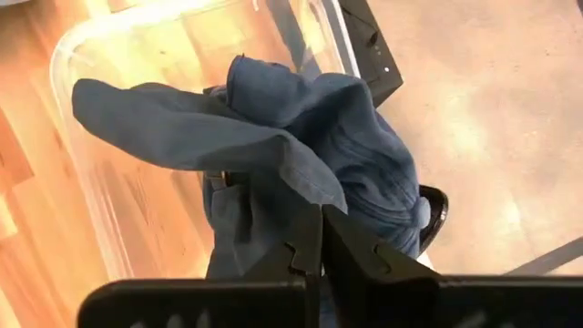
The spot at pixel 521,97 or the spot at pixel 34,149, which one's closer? the spot at pixel 34,149
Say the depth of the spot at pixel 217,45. 33.3 cm
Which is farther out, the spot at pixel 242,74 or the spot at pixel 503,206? the spot at pixel 503,206
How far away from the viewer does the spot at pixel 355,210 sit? 15.0 cm
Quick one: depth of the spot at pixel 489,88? 117.2 cm
